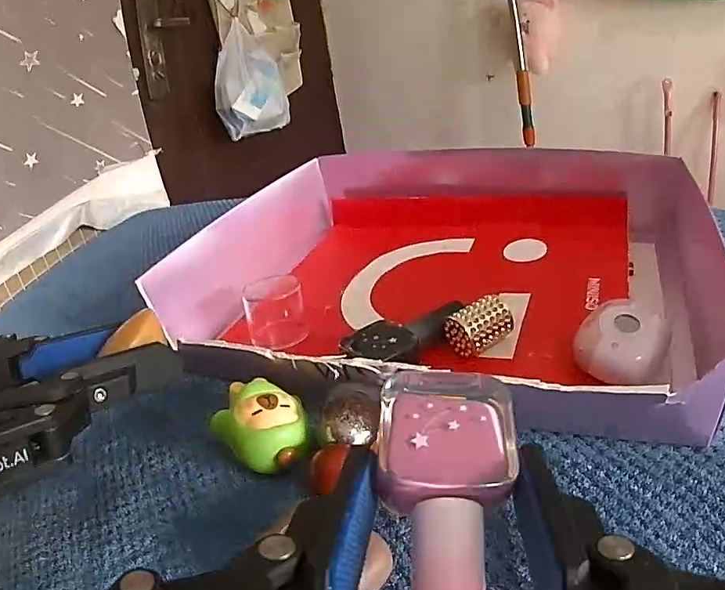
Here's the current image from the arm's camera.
In camera coordinates, point 315,211 has a depth of 425 mm.
Looking through the camera, the pink toy microphone seen at 445,443 is about 111 mm away.
The depth at the glittery ball seen at 349,414 is 202 mm.
Seen from the camera, point 322,416 lies at a depth of 206 mm.
Going straight from point 503,229 to the pink toy microphone seen at 445,443 covers 278 mm.
Seen from the camera, point 524,290 lies at a depth of 292 mm.
Of the two, point 503,229 and point 195,315, the one nearest the camera is point 195,315.
Of the pair point 178,438 and point 408,225, the one farther out is point 408,225.
